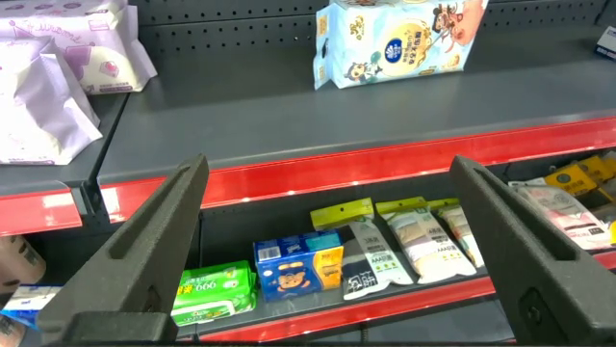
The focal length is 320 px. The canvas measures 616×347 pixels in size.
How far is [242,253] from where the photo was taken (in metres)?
0.756

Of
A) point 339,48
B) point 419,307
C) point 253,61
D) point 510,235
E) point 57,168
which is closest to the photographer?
point 510,235

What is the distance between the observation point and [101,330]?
0.061 m

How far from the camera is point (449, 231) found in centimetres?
76.9

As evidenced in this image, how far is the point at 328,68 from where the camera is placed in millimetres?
451

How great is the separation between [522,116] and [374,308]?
455 millimetres

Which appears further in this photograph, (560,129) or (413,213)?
(413,213)

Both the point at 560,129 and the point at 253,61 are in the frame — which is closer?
the point at 560,129

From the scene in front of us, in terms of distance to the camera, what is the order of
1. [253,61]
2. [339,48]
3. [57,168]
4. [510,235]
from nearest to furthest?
[510,235] < [57,168] < [339,48] < [253,61]

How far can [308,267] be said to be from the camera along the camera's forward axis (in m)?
0.592

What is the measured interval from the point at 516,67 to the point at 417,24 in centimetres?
21.0

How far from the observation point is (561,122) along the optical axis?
384 millimetres

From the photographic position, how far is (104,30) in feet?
1.277

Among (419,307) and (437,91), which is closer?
(437,91)

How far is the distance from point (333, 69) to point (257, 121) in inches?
5.60

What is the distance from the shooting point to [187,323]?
59.3 centimetres

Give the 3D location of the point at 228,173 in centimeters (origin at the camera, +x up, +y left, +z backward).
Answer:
(0.6, 8.4, -33.0)

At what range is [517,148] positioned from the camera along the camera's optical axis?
1.263ft

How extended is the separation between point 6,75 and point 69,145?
86 millimetres

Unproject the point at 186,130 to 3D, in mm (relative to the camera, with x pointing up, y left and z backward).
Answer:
(59, 148, -377)

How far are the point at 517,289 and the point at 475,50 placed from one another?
573 mm

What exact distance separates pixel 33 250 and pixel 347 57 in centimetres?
83.6

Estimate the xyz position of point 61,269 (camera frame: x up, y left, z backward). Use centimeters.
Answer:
(-21.4, 59.3, -74.5)
